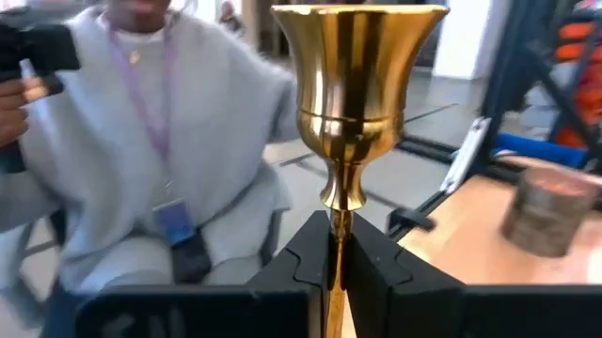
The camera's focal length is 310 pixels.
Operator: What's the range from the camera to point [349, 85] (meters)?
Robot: The camera is 0.070 meters from point [349, 85].
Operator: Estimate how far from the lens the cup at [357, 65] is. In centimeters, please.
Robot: Approximately 6.8 centimeters.
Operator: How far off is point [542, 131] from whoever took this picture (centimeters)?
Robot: Its depth is about 226.0 centimeters.
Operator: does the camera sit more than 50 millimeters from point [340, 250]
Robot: yes
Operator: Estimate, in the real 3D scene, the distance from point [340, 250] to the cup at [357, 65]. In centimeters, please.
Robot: 5.2 centimeters
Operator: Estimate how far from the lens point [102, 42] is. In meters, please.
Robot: Maybe 0.470 meters.
